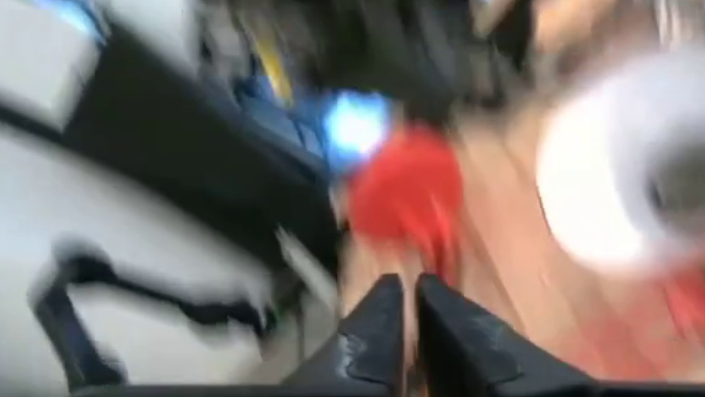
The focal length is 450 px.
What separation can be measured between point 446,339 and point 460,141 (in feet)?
1.828

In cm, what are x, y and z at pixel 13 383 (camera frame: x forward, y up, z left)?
(266.8, -110.1, 201.4)

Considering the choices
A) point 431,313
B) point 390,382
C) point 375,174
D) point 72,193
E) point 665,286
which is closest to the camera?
point 390,382

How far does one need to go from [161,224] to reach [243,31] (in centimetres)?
294.5

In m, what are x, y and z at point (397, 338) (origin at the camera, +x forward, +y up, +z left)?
(0.072, -0.023, -0.007)

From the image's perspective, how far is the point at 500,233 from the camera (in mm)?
466

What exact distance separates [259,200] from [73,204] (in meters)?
2.511

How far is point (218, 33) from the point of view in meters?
0.216

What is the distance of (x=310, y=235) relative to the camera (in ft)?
2.573

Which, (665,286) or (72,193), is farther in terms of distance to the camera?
(72,193)

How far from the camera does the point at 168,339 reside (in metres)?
2.803

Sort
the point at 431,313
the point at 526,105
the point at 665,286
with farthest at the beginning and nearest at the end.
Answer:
1. the point at 526,105
2. the point at 665,286
3. the point at 431,313

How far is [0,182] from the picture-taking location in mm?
2591

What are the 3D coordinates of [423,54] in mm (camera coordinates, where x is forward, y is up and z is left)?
(194, 62, -31)

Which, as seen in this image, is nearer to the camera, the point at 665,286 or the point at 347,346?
the point at 347,346

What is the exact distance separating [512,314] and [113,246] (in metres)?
2.854

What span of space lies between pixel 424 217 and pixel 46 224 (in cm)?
285.4

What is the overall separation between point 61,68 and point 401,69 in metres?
3.263

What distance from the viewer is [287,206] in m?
0.768

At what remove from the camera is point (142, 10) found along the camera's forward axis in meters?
2.604

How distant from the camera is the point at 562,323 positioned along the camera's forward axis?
359 mm

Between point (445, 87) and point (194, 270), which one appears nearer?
point (445, 87)

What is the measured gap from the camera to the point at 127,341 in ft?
8.960
